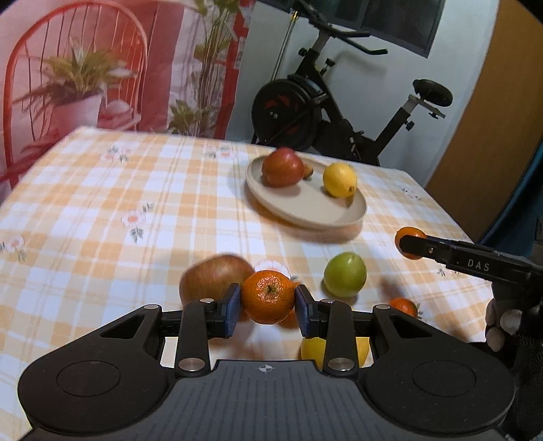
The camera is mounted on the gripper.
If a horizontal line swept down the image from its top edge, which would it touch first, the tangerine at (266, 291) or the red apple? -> the red apple
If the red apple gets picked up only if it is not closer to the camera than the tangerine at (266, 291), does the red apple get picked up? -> yes
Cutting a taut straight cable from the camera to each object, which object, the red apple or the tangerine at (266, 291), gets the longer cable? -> the red apple
